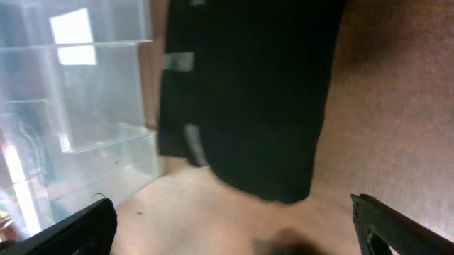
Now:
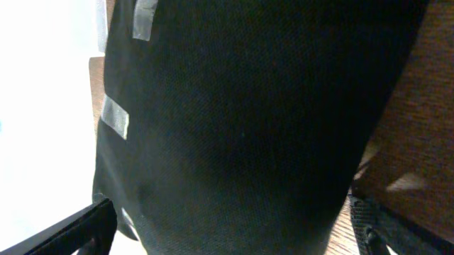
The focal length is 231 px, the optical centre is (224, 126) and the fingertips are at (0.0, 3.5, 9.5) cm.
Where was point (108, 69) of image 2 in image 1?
[170, 35]
